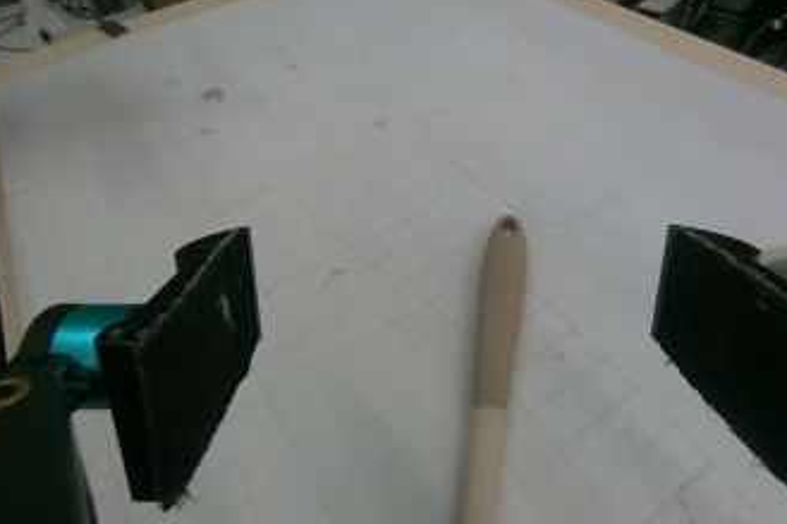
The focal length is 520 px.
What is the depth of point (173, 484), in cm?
6.8
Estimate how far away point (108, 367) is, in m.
0.06
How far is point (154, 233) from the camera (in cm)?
33.4
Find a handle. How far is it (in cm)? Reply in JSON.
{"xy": [501, 278], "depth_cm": 26.9}
